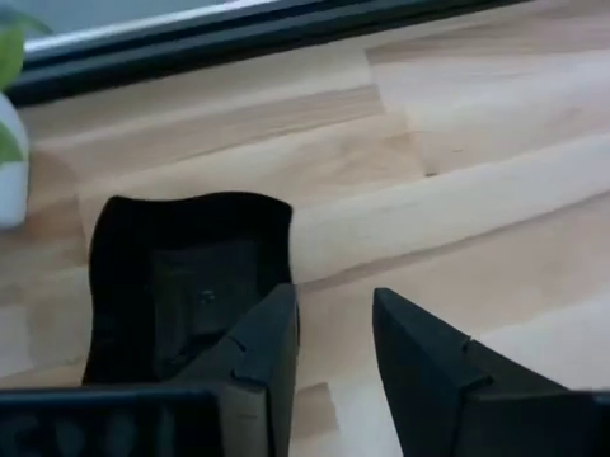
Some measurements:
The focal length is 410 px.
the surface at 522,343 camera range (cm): 21.3
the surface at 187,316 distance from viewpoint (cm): 20.0
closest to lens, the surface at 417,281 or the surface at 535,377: surface at 535,377
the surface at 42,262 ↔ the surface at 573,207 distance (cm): 28.9
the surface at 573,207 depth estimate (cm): 23.3
